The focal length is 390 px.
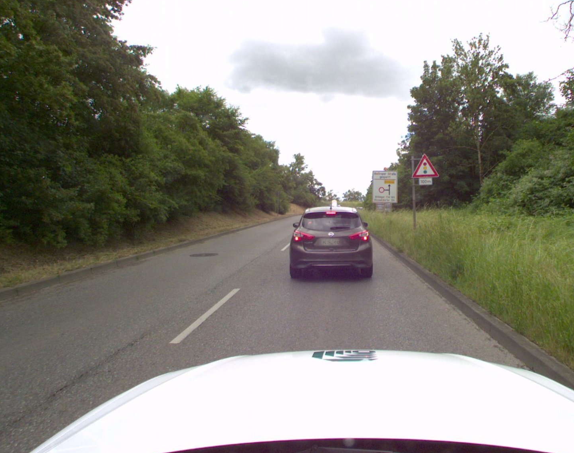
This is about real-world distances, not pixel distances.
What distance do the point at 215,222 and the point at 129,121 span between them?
1011 cm

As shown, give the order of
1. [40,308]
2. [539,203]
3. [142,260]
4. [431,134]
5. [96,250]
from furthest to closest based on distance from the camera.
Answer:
1. [431,134]
2. [539,203]
3. [96,250]
4. [142,260]
5. [40,308]

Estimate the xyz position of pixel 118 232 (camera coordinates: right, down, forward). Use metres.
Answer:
(-5.18, 0.14, 13.06)

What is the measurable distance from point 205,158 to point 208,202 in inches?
323

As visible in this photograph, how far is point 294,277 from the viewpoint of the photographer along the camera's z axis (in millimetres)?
8466

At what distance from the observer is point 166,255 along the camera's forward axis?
12431 millimetres

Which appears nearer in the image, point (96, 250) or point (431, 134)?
point (96, 250)

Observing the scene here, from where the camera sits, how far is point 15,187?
1034 cm

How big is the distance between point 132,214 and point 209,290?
7380mm

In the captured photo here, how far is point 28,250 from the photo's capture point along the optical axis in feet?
34.9

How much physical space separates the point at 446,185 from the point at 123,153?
2517 cm

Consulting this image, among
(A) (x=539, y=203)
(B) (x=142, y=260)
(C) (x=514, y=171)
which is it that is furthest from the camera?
(C) (x=514, y=171)

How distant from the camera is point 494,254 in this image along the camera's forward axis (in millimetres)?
5503

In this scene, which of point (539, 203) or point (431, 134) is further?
point (431, 134)

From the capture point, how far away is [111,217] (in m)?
12.9

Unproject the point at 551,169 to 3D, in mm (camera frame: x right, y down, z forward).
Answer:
(11155, -2363, 14883)

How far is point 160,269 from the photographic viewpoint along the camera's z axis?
1009cm

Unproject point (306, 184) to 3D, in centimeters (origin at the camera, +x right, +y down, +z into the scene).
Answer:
(424, -825, 7631)

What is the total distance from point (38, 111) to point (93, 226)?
3.40m

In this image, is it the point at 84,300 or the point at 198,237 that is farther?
the point at 198,237

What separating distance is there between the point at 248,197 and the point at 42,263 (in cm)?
2366

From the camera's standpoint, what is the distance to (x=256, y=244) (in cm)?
1557

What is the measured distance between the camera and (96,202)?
40.5ft
